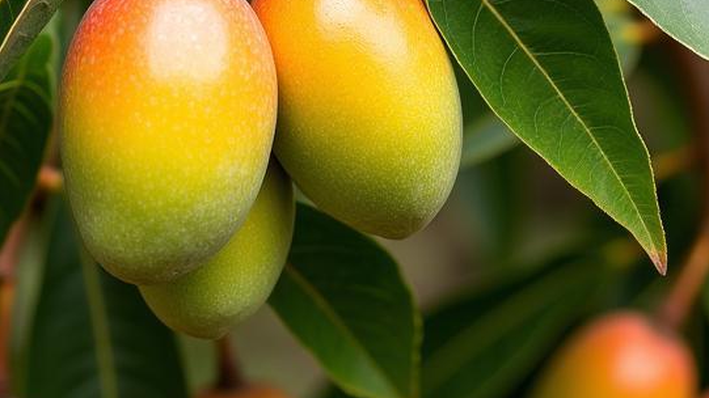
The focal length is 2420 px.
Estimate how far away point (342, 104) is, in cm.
68.8
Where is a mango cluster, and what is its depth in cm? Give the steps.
Location: (252, 126)
Edge pixels: (70, 202), (443, 46)
Size in the image = sqrt((443 - 70)^2 + (202 - 46)^2) = 404 px
Real size ≈ 11.5 cm
Depth = focal length * real size / size in the image = 2420 * 11.5 / 404 = 68.9 cm
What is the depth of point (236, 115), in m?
0.666
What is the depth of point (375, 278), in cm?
85.1
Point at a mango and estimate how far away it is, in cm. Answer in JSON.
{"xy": [165, 122], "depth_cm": 66.3}
